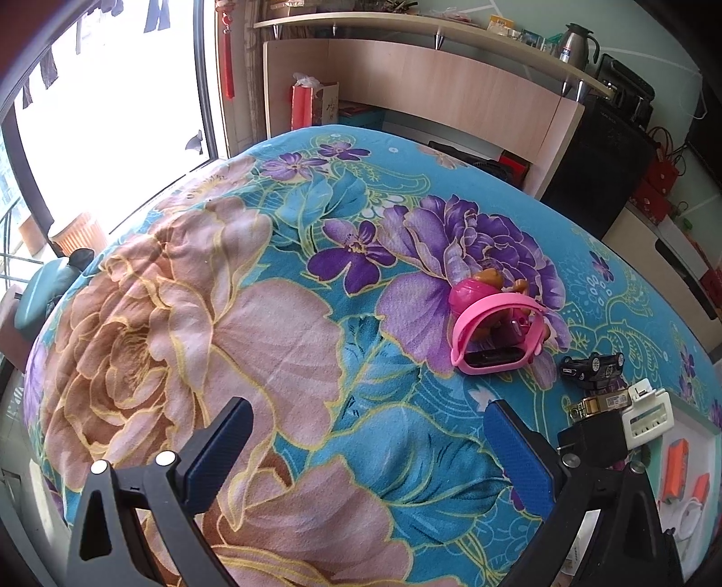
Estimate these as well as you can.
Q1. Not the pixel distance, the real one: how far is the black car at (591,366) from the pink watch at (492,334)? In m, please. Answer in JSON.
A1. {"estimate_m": 0.082}

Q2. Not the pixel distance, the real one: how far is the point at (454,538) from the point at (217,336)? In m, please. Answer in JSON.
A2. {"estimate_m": 0.185}

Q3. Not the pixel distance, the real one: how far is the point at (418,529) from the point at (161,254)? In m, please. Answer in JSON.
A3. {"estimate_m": 0.263}

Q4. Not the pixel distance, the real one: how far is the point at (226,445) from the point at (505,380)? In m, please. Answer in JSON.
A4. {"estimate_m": 0.167}

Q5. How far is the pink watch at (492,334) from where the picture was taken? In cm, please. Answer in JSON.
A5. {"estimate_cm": 18.0}

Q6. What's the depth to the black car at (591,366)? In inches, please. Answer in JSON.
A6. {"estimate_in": 5.8}

